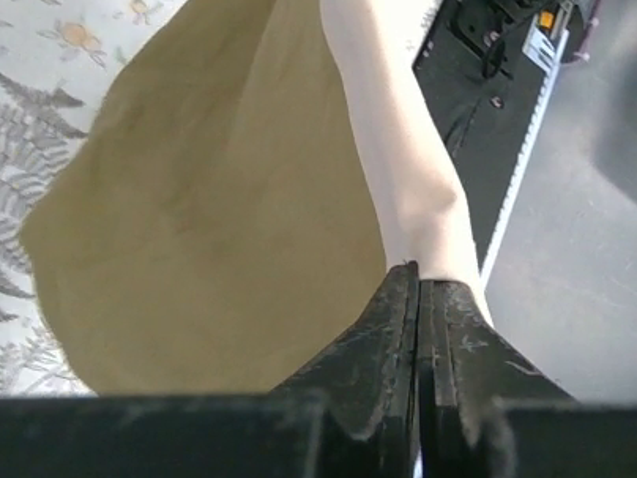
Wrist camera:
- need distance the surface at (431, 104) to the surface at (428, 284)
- 41.9 centimetres.
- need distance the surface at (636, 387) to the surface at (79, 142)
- 49.5 centimetres.
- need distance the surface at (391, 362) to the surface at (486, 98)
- 49.5 centimetres.
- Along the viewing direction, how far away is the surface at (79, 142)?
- 40.1 centimetres.
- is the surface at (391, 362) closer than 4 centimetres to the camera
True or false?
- False.
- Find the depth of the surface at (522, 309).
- 53.4 centimetres.
